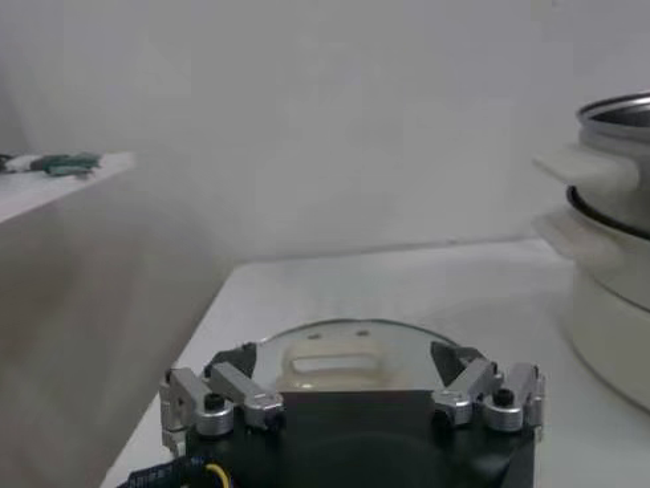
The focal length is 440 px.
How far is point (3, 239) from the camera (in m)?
0.749
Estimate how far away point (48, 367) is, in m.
0.839
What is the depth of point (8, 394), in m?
0.869
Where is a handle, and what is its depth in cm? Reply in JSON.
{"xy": [602, 173], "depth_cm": 29.8}
